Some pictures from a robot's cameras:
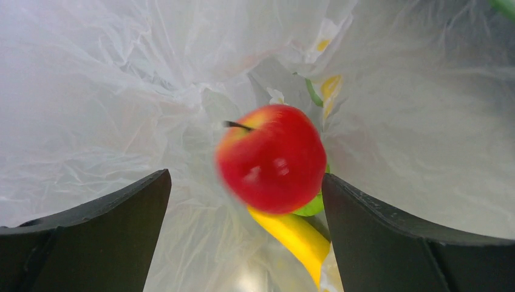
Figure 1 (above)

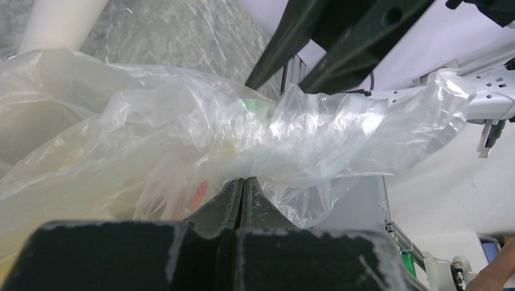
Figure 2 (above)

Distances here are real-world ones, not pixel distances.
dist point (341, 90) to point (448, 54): 601 mm.
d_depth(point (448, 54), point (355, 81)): 425 mm.
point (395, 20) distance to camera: 138 mm.
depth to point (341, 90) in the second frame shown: 185 mm.
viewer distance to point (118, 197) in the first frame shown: 102 mm.
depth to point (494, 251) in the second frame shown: 1850 mm.
